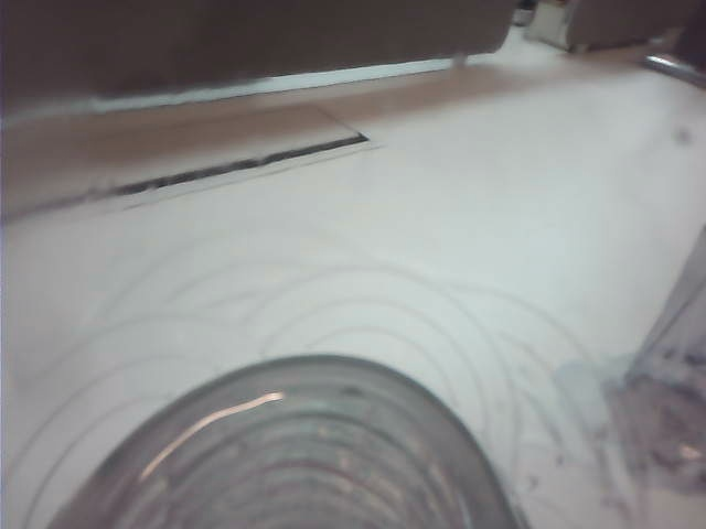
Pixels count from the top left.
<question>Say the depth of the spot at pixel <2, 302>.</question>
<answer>0.253 m</answer>
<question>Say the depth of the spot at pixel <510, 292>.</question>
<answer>0.324 m</answer>
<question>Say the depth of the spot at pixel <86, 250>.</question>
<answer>0.294 m</answer>
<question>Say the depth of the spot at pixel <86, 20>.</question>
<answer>0.381 m</answer>
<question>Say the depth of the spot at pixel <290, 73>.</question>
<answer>0.546 m</answer>
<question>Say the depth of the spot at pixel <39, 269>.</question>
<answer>0.276 m</answer>
